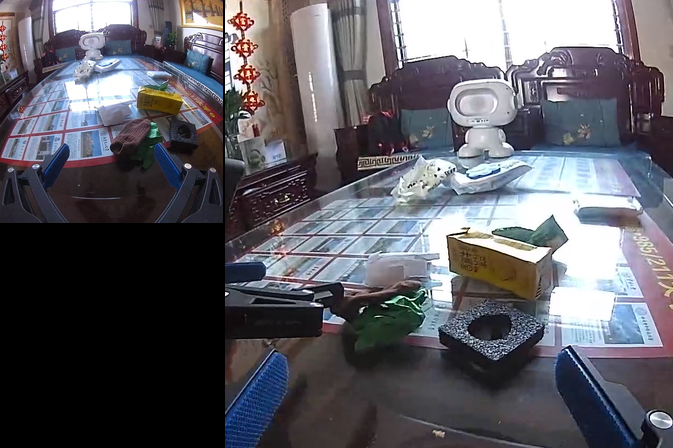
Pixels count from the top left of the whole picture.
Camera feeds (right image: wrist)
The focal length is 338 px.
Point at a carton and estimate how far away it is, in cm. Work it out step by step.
Pixel: (500, 261)
Opposite edges: (494, 286), (504, 240)
Apparent size = √((504 - 494)² + (286 - 240)²) = 47 px
Real size ≈ 5.0 cm
Distance from the camera = focal length · real size / apparent size = 338 · 5.0 / 47 = 36.0 cm
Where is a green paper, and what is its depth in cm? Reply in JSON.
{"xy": [391, 320], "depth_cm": 28.5}
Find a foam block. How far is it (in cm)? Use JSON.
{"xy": [491, 332], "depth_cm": 28.1}
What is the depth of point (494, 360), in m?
0.23
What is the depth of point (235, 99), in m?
1.91
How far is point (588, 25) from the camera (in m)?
1.78
